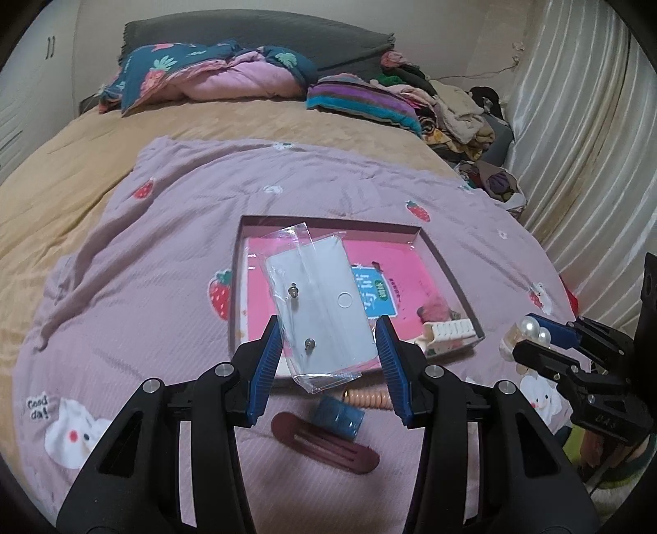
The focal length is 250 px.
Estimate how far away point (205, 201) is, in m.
0.38
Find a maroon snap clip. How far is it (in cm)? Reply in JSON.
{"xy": [325, 448], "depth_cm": 19.0}
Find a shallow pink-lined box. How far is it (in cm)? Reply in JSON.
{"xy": [414, 281], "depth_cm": 37.5}
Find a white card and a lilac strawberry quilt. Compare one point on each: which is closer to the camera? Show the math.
White card: pixel (320, 304), depth ≈ 11.6 cm
Lilac strawberry quilt: pixel (144, 267), depth ≈ 26.9 cm
Compare the depths: 11.6 < 26.9
Answer: white card
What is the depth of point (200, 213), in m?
0.35
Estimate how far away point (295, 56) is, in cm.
93.3
